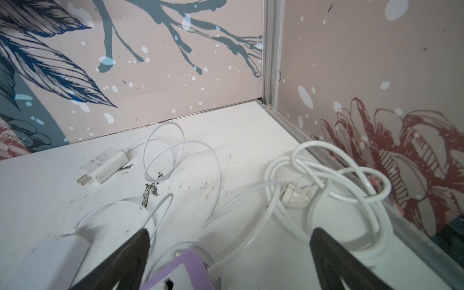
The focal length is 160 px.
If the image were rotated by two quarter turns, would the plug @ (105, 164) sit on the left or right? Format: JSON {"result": "right"}
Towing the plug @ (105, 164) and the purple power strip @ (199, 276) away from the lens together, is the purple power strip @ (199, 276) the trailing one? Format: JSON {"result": "yes"}
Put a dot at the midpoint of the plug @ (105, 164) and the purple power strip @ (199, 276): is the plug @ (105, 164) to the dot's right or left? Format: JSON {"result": "left"}
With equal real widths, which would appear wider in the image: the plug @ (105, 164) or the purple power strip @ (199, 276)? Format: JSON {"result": "the purple power strip"}
